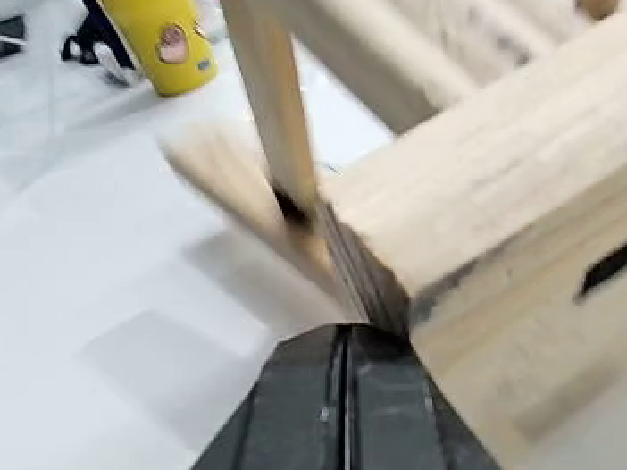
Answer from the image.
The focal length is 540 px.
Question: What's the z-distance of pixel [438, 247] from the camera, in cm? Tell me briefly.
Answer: Along the camera's viewing axis, pixel [438, 247] is 7.6 cm out.

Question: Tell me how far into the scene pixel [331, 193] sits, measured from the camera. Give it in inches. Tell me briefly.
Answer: The camera sees pixel [331, 193] at a depth of 3.3 in.

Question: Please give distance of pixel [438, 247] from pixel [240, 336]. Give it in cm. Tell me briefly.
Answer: The vector from pixel [438, 247] to pixel [240, 336] has a length of 19.8 cm.

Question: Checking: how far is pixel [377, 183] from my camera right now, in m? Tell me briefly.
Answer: The distance from the camera to pixel [377, 183] is 0.084 m.

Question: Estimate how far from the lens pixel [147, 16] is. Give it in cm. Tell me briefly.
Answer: The distance from the camera to pixel [147, 16] is 51.9 cm.

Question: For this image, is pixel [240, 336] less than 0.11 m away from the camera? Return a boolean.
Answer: false

